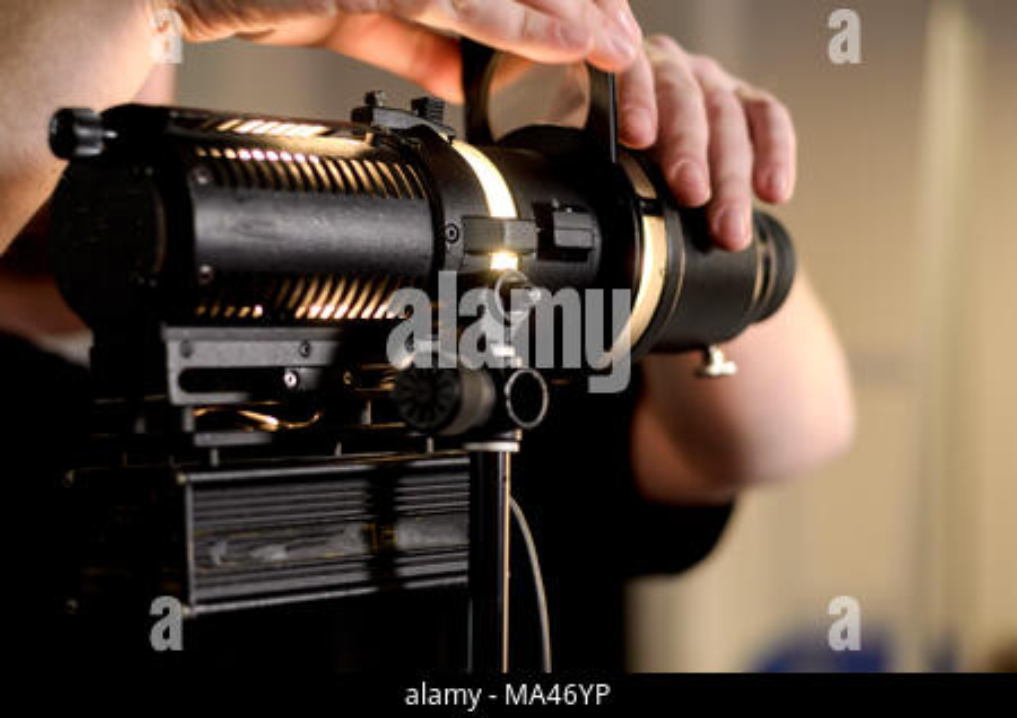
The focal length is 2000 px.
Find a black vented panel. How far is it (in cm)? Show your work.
Location: (326, 531)
Endpoints: (190, 547), (466, 513)
Size in pixels = √((466 - 190)² + (547 - 513)²) = 278 px
Real size ≈ 16.0 cm
Distance from the camera = focal length · real size / size in pixels = 2000 · 16.0 / 278 = 115.1 cm
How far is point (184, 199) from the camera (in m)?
1.08
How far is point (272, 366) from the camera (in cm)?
114.3
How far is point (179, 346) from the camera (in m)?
1.11
